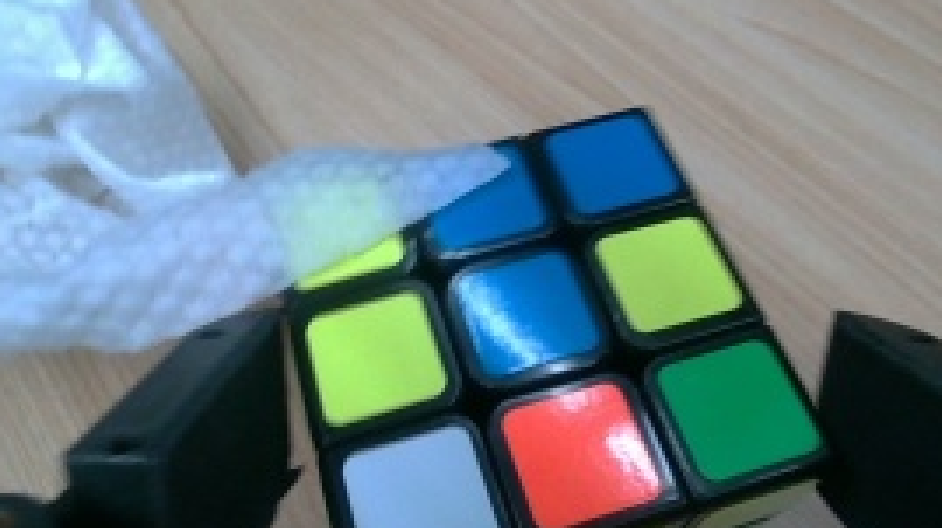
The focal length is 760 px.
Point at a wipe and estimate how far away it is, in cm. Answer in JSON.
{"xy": [19, 211], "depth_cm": 11.9}
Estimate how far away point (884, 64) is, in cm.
18.9
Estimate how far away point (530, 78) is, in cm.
18.9
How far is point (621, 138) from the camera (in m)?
0.09
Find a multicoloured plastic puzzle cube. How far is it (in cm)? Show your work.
Pixel: (562, 417)
Opposite edges: (328, 505), (736, 281)
Apparent span = sqrt((736 - 328)^2 + (505 - 281)^2) = 465 px
Physical span ≈ 4.9 cm
Depth = focal length * physical span / apparent span = 760 * 4.9 / 465 = 8.0 cm
